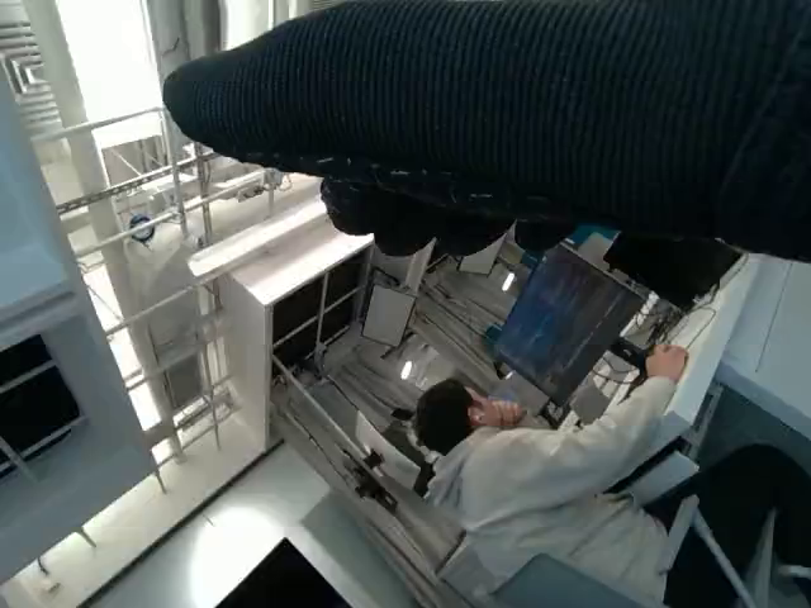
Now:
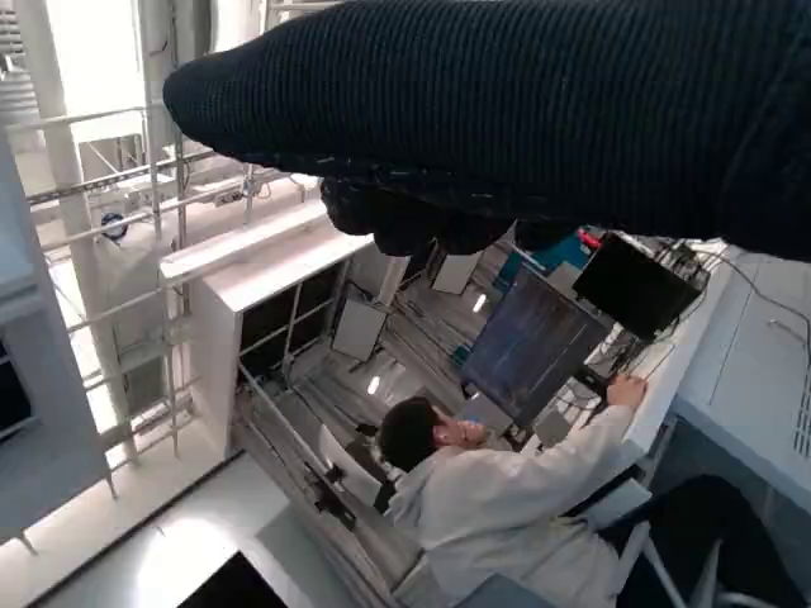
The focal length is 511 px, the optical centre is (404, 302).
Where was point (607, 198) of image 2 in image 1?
on the gripper
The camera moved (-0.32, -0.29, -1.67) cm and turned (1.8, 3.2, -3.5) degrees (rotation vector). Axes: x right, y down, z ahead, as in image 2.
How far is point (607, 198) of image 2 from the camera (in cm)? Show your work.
In image 1: it moves with the camera, so can't triangulate
Depth by eye ≈ 5.7 cm
